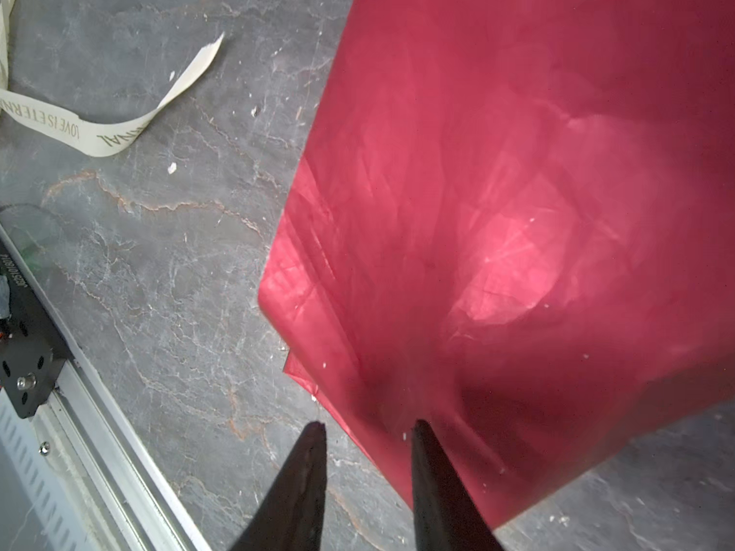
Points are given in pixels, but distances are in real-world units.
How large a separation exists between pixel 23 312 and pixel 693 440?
1.378 ft

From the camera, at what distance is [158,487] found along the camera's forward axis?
222mm

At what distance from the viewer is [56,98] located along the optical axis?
0.890 ft

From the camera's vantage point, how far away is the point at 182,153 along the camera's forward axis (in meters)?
0.214

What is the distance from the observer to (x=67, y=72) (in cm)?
26.5

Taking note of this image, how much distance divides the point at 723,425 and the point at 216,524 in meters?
0.246

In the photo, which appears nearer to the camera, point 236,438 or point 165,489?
point 236,438

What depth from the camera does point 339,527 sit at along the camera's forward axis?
17.0 centimetres

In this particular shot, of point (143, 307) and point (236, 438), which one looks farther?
point (143, 307)

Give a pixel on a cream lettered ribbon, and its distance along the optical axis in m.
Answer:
(112, 131), 0.213 m

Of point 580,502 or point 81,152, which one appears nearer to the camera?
point 580,502

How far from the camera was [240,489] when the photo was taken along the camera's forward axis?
0.195 metres

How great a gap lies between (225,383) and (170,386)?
4.8 centimetres

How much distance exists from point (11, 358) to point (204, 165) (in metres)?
0.239

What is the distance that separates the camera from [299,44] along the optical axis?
178mm

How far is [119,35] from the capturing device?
9.45 inches

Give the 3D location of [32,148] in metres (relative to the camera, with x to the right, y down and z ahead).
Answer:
(-0.297, -0.105, 0.284)

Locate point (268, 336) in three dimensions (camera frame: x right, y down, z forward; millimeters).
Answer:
(-56, 32, 187)
